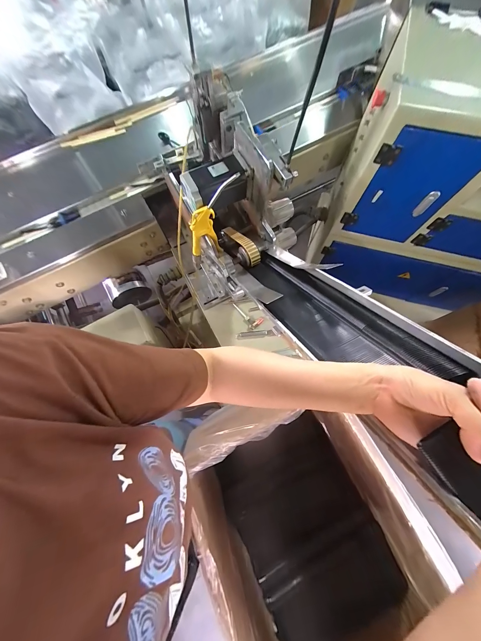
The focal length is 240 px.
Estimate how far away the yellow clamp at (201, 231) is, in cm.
60.6
